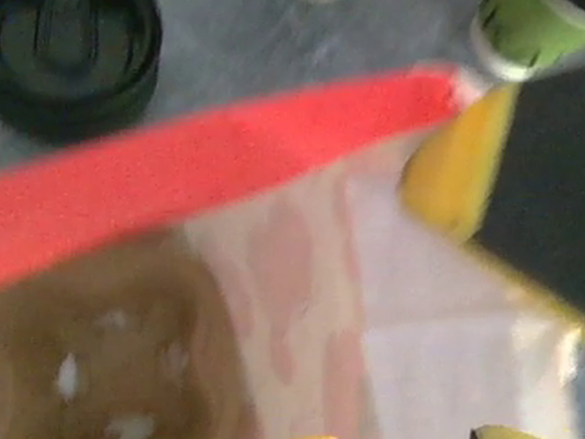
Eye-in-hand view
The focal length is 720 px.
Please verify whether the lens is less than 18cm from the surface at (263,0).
Nope
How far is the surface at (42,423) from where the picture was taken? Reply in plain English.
Maybe 33.6cm.
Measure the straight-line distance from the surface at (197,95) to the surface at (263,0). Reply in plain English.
roughly 7.8cm
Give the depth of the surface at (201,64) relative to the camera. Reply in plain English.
It's about 43.4cm away.
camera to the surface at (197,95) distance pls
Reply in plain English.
About 42.9cm from the camera.
